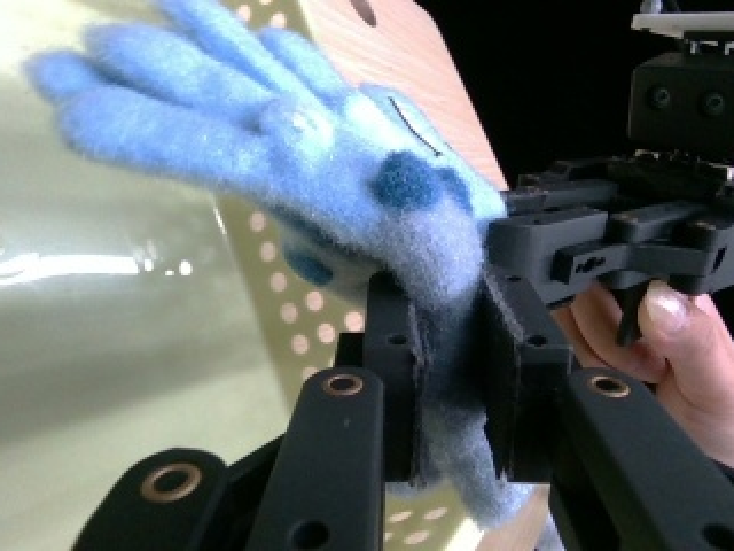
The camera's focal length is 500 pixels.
From where the picture was taken, point 90,375 is about 0.178 meters away.
Seen from the camera, of point 606,274 and point 223,274 the further one is point 223,274.
Of point 40,223 and point 370,79, the camera is farther from point 370,79.
The image puts point 338,42 at a depth of 0.427 meters.
Along the camera's viewing axis, point 232,230 is 0.245 meters out.
A string stretched from point 370,79 to point 223,274 would measure 0.287 meters.
